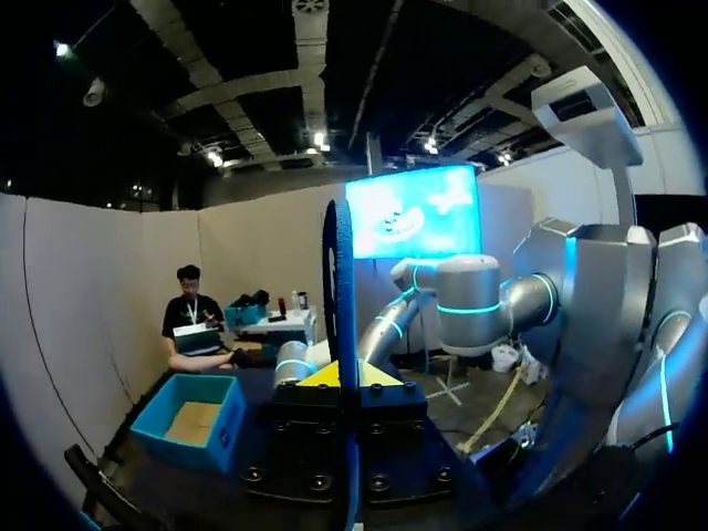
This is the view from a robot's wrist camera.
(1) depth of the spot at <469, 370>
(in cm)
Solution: 202.0 centimeters
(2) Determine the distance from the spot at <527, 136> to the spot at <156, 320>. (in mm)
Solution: 8157 millimeters
